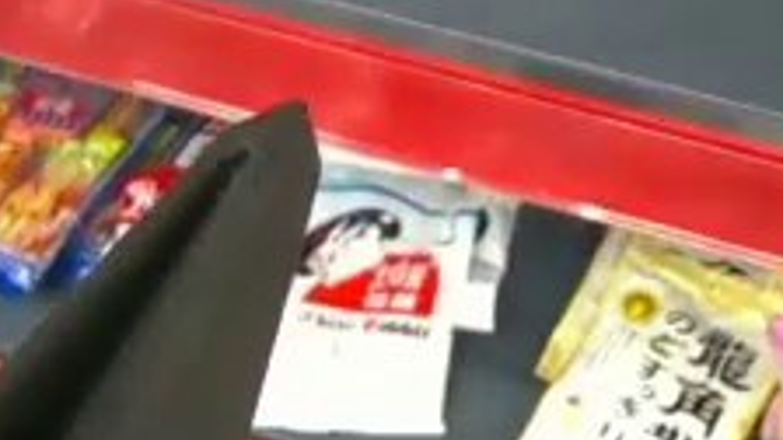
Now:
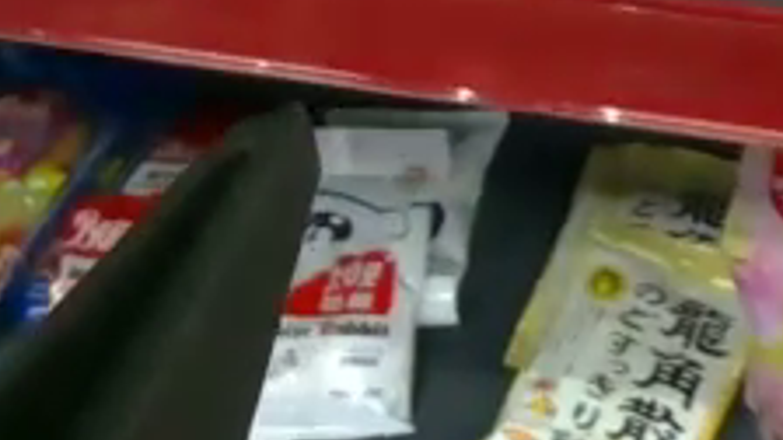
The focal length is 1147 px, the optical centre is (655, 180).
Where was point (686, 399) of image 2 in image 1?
[707, 429]
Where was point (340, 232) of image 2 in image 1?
[389, 230]
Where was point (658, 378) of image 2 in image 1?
[682, 406]
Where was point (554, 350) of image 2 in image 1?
[585, 368]
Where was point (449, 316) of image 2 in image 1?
[485, 322]
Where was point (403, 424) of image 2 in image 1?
[435, 425]
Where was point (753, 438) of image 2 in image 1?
out of view
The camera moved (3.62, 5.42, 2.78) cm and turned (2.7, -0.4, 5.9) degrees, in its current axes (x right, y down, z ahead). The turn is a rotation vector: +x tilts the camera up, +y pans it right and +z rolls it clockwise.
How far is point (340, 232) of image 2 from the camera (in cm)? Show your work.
Same point in image 1: (389, 230)
Lens distortion: small
Without the rotation = (389, 230) rotated by (-2.7, 0.4, -5.9) degrees = (406, 311)
Shift in y = 311 − 232 = 79 px
Pixels from centre = 311 − 180 = 131 px
Depth = (focal length × move down − pixels from centre × move ahead) / shift = (1147 × 5.42 − 131 × 2.78) / 79 = (6216.74 − 364.18) / 79 = 5852.56 / 79 = 74.1 cm
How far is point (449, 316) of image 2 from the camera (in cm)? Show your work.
Same point in image 1: (485, 322)
Lens distortion: small
Without the rotation = (485, 322) rotated by (-2.7, 0.4, -5.9) degrees = (510, 393)
Shift in y = 393 − 316 = 77 px
Pixels from centre = 393 − 180 = 213 px
Depth = (focal length × move down − pixels from centre × move ahead) / shift = (1147 × 5.42 − 213 × 2.78) / 77 = (6216.74 − 592.14) / 77 = 5624.6 / 77 = 73.0 cm
